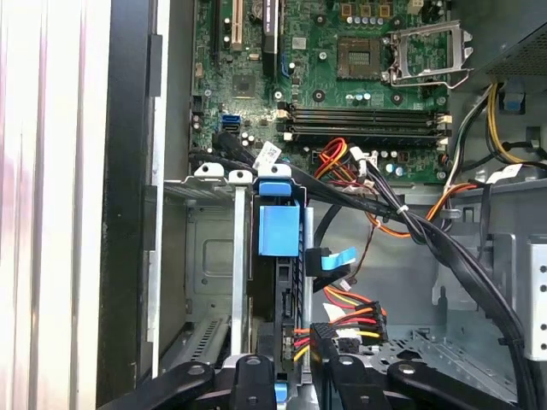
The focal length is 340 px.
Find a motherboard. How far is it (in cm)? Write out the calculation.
Pixel: (291, 73)
Opposite edges: (193, 91), (446, 91)
Span in the image = 446 − 193 = 253 px
Physical span ≈ 24.3 cm
Depth = focal length × physical span ÷ span in the image = 340 × 24.3 ÷ 253 = 32.7 cm
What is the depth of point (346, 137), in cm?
29.7
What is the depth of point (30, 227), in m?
0.335
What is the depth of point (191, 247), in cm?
33.0
